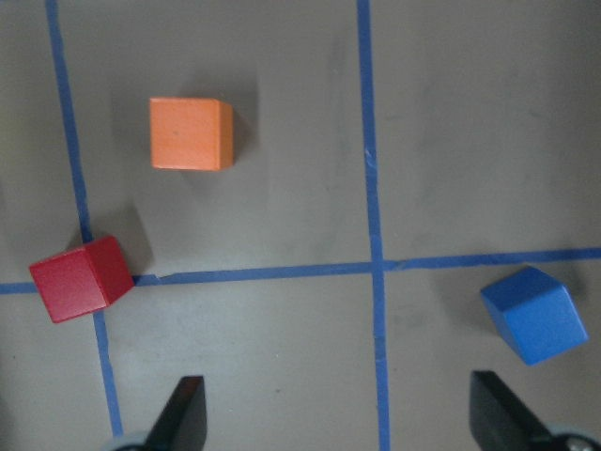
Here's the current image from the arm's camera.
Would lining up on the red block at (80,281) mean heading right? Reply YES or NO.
NO

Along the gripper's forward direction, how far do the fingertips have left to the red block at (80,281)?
16.9 cm

